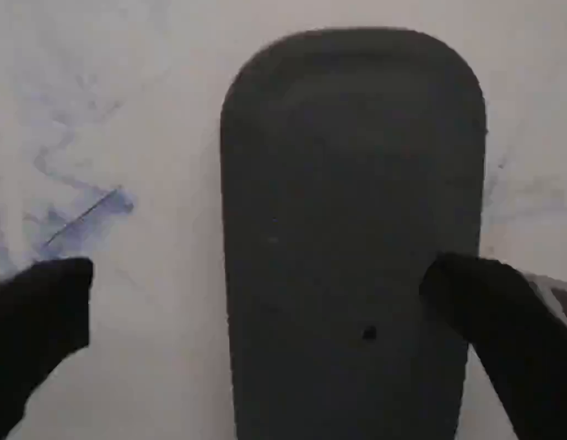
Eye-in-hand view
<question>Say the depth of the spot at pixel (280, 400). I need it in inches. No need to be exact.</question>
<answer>5</answer>
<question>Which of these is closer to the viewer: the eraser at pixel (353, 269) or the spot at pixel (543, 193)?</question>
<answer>eraser at pixel (353, 269)</answer>
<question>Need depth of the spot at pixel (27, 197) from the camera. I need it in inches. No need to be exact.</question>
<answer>5</answer>
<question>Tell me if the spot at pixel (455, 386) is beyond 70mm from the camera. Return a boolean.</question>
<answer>True</answer>
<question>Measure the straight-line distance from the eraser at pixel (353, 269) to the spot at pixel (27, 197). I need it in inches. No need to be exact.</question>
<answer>3</answer>
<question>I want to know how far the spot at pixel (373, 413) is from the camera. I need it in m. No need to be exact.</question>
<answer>0.14</answer>
